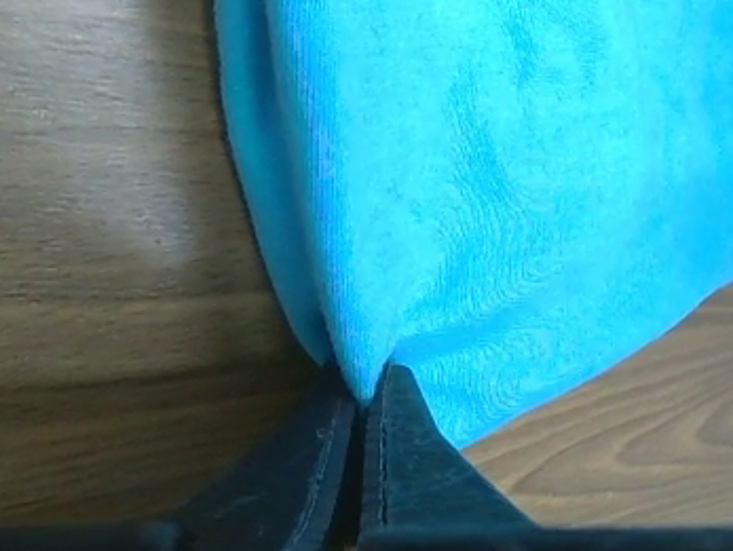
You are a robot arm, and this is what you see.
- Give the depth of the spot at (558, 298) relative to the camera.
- approx. 17.3 centimetres
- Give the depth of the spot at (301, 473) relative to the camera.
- approx. 9.2 centimetres
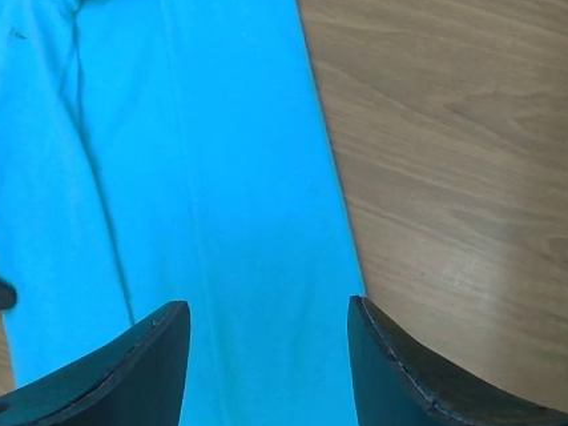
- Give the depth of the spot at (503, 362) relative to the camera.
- approx. 29.5 centimetres
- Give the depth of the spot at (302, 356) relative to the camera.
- approx. 31.3 centimetres
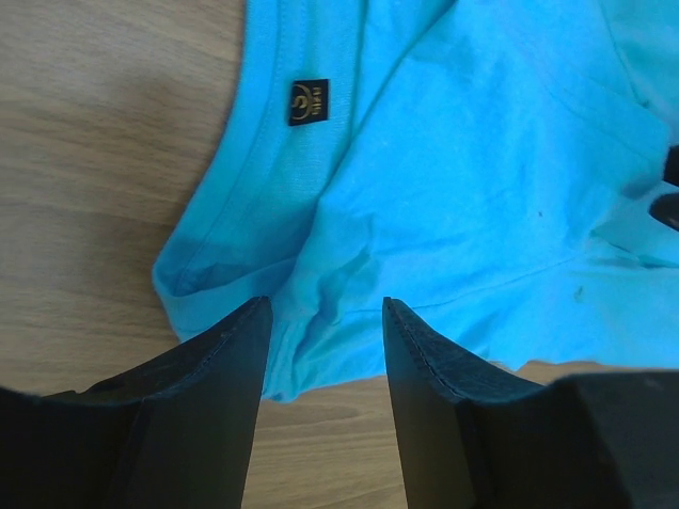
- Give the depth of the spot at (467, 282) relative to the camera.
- approx. 22.4 centimetres
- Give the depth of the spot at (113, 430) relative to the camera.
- approx. 4.8 centimetres
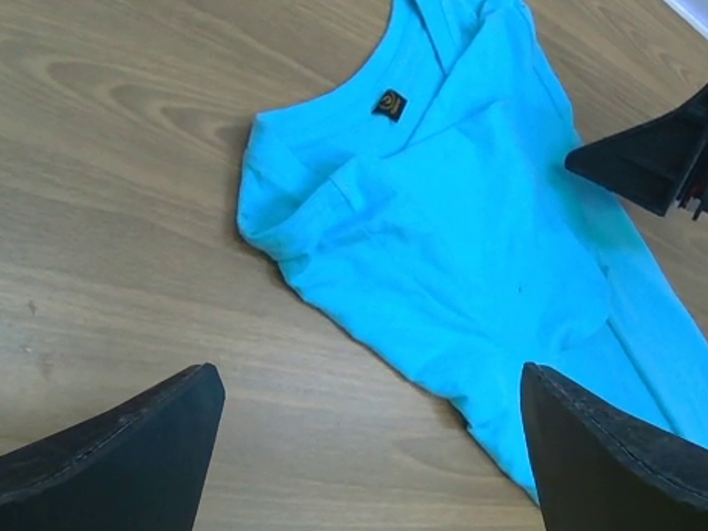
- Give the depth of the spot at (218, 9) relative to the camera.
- approx. 32.7 centimetres
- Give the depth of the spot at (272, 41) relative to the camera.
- approx. 34.0 centimetres
